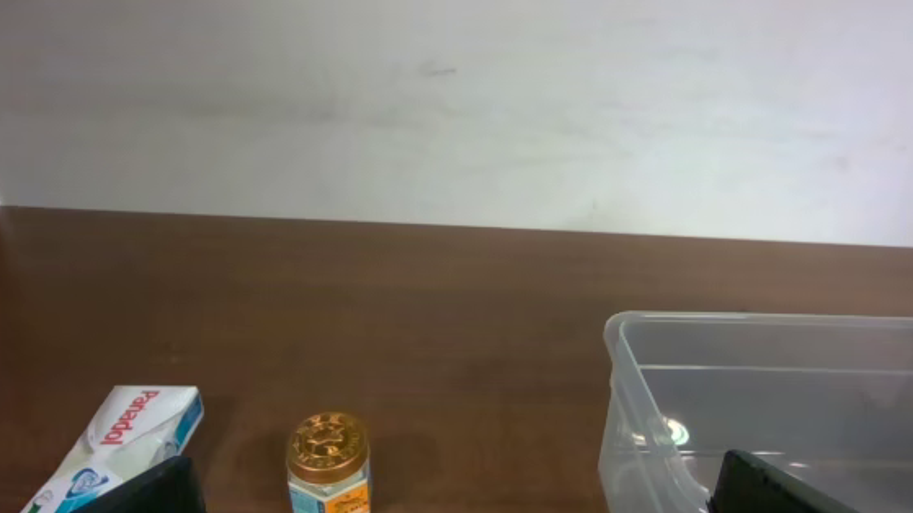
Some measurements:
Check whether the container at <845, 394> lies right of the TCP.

yes

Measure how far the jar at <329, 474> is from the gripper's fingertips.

roughly 18 centimetres

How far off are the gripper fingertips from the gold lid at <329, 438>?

roughly 18 centimetres

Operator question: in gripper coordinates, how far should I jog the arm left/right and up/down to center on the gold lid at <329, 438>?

left by 7 centimetres / down by 11 centimetres

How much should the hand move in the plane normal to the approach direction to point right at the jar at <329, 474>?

left by 6 centimetres / down by 11 centimetres

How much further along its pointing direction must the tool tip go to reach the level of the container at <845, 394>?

roughly 18 centimetres

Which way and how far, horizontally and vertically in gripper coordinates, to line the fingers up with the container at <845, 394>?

right by 22 centimetres / down by 12 centimetres

